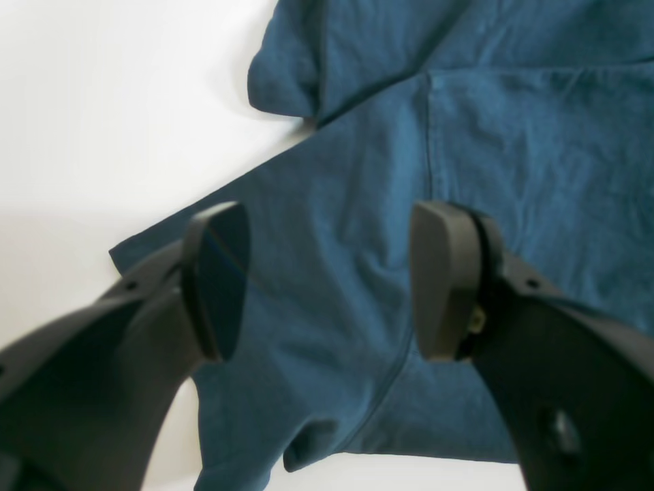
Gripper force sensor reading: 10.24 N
[request] What depth does the camera see the spot at x=554, y=203 at? Roughly is fine.
[reply] 0.21m or so.
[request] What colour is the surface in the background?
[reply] White
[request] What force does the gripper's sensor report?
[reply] 10.24 N
[request] Could you tell me how far apart the shirt near x=543, y=171 and the spot at x=578, y=25 really are? Roughly is fine.
[reply] Approximately 0.09m.
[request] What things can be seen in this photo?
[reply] A piece of dark blue fabric, a white surface and two dark gripper fingers are in view.
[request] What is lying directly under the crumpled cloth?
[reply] A flat, pale surface
